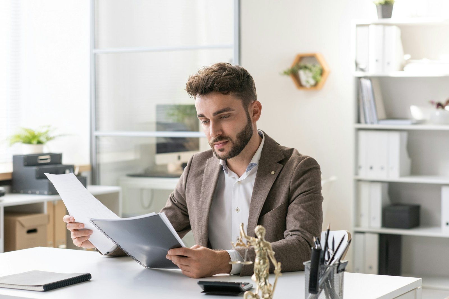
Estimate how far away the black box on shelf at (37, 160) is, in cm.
416.8
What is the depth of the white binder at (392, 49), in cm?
385.5
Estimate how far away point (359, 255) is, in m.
3.99
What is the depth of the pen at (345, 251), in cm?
152.0
